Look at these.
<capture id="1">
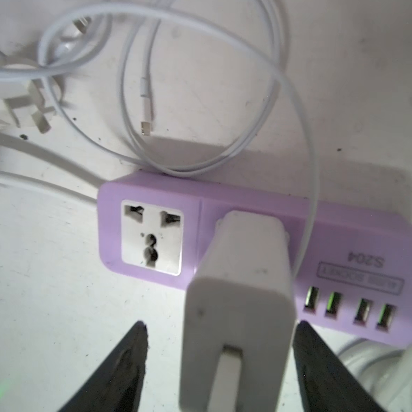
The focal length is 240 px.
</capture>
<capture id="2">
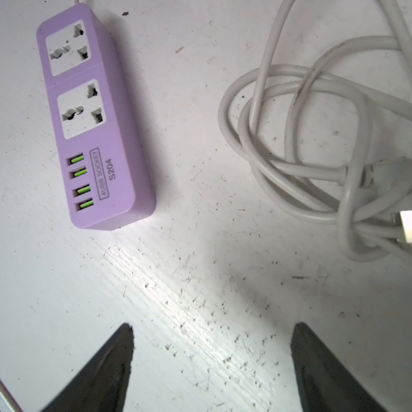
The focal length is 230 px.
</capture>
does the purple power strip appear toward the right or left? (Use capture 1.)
right
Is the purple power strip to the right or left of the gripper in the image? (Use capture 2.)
left
